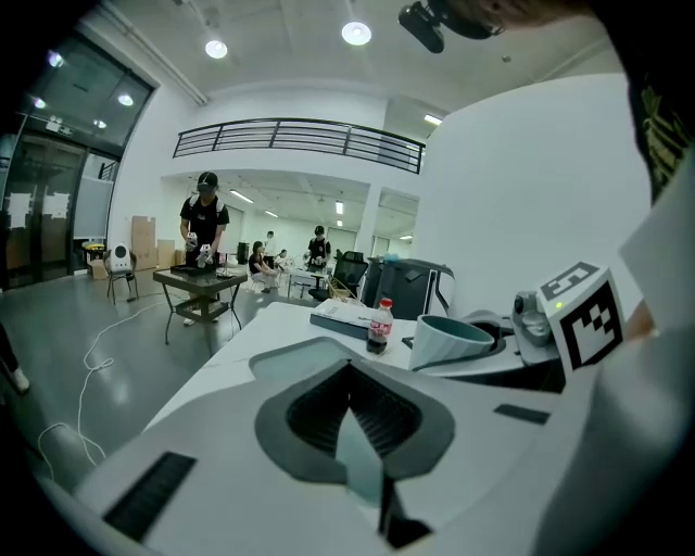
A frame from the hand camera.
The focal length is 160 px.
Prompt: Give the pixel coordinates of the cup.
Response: x=451, y=338

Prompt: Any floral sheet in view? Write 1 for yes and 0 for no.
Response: 0

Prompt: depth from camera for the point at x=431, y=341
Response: 13.0 cm

